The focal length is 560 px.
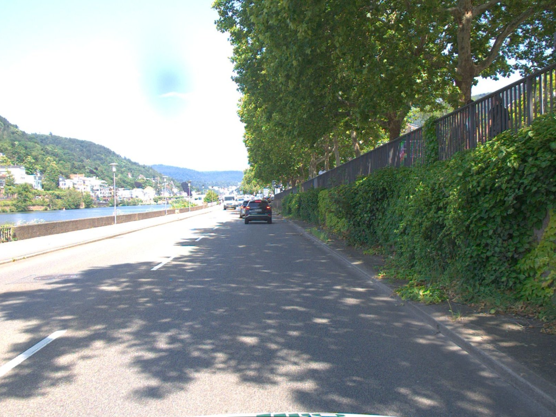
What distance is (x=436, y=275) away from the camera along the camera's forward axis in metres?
8.97

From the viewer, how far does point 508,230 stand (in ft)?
23.5

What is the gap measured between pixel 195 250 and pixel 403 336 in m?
11.9

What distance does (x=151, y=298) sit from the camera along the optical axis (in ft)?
28.7

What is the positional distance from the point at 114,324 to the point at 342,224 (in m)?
14.4

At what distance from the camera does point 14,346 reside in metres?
5.86

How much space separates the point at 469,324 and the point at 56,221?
25.7 metres

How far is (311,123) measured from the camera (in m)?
28.6

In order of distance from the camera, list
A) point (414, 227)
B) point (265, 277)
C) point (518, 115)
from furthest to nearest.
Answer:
point (265, 277)
point (414, 227)
point (518, 115)

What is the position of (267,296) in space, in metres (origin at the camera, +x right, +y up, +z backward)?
(-0.16, -1.33, -8.95)

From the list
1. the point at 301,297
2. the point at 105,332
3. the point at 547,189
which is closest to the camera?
the point at 547,189

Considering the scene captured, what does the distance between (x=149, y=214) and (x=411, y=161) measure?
4078 centimetres

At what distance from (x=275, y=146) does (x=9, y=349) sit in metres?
54.3

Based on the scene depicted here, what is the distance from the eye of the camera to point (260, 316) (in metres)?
7.55

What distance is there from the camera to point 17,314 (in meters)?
7.81

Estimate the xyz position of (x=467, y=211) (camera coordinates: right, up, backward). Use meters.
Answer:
(2.59, -0.04, -7.71)

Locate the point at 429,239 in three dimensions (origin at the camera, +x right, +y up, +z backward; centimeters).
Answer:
(253, -49, -942)

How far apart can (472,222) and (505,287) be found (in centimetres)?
97

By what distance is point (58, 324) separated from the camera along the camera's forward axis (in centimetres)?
691

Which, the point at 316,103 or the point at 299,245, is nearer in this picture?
the point at 299,245

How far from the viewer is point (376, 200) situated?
1434cm

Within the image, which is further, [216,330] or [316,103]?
[316,103]

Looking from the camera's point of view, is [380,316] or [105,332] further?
[380,316]
